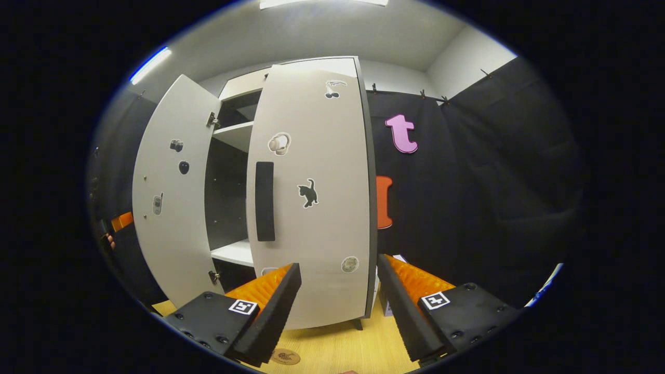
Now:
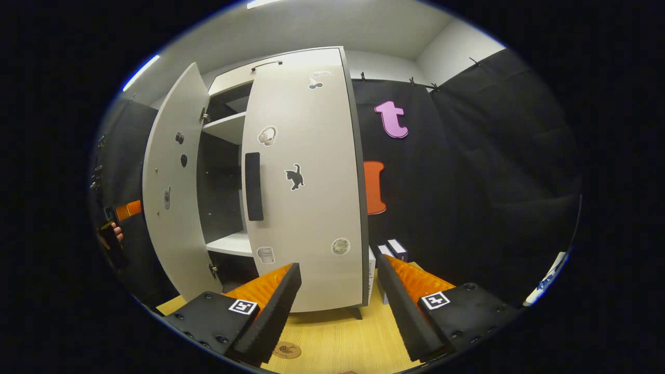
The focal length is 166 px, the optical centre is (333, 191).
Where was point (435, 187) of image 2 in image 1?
[441, 203]
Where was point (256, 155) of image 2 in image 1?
[269, 164]
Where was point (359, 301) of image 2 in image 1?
[361, 313]
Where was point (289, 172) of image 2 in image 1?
[302, 187]
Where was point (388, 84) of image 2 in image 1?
[399, 96]
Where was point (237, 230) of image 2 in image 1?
[241, 239]
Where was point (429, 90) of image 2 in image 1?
[439, 103]
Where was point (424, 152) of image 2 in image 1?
[432, 168]
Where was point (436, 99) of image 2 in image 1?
[446, 113]
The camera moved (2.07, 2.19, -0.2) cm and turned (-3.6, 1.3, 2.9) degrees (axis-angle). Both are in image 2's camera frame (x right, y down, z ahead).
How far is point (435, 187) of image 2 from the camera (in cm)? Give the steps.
Match in image 1: (441, 203)
Lens distortion: too large to triangulate
Estimated depth ≈ 88.0 cm
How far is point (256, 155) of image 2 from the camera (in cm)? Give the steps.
Match in image 1: (269, 164)
Lens distortion: too large to triangulate
Estimated depth ≈ 31.2 cm
